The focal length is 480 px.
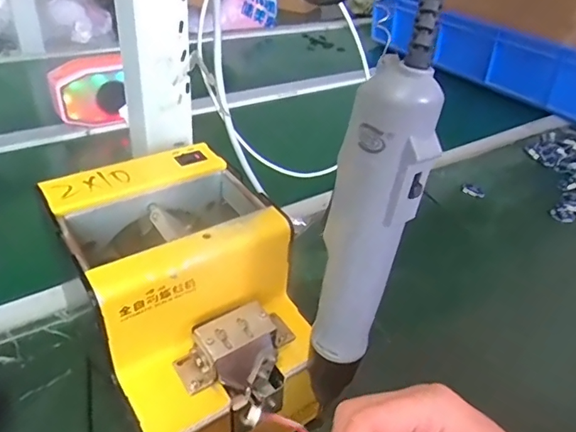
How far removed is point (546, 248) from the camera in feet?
1.864

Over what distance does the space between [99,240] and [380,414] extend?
0.212 meters

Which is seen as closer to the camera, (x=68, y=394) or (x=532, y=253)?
(x=68, y=394)

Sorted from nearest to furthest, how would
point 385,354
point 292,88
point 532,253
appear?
point 385,354
point 532,253
point 292,88

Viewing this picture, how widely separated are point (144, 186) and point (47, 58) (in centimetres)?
77.4

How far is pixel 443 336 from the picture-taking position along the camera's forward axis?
50.8 centimetres

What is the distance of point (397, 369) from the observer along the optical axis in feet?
1.615

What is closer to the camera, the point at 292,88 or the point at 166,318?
the point at 166,318

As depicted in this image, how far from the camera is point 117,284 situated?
0.261 m

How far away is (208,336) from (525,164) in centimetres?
60.3

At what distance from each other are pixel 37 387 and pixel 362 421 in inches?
10.40

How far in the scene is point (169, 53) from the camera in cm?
36.4

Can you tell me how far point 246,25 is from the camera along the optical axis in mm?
1171

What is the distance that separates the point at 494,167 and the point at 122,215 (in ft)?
1.811

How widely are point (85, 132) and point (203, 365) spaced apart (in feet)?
1.734

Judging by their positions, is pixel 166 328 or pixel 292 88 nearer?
pixel 166 328

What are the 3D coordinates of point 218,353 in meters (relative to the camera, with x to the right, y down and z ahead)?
(-0.039, 0.078, 0.280)

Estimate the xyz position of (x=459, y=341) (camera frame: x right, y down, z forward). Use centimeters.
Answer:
(18.2, 13.3, 50.7)

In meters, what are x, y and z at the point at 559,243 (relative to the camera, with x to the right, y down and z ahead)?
(0.332, 0.034, 0.573)

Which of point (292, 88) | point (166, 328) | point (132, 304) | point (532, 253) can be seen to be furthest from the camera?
point (292, 88)

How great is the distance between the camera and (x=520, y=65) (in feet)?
2.993

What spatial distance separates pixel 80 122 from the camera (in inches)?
27.63

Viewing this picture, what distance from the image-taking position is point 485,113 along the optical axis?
40.35 inches
